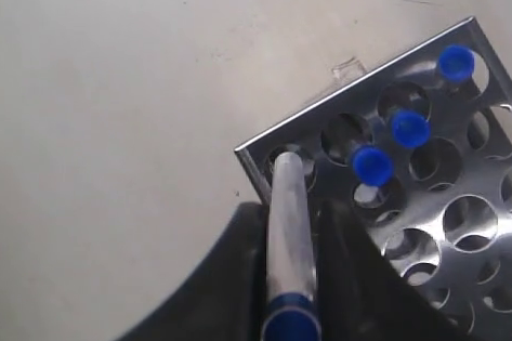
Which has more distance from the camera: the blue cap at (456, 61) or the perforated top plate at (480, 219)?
The perforated top plate
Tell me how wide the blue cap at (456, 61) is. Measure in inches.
0.4 in
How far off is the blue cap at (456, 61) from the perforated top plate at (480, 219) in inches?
2.8 in
